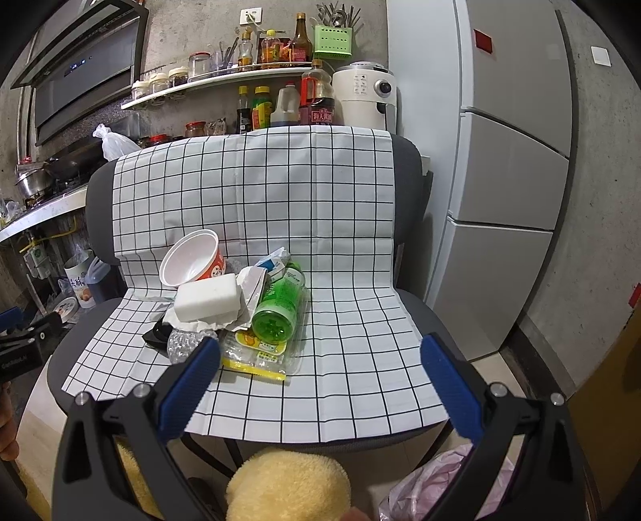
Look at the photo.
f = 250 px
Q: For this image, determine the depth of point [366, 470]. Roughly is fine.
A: about 21 in
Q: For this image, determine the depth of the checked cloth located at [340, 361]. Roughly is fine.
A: about 14 in
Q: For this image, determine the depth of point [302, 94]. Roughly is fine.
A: about 24 in
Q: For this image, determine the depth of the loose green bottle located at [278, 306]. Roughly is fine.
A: about 14 in
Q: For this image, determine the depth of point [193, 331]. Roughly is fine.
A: about 12 in
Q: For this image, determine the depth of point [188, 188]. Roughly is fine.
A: about 18 in
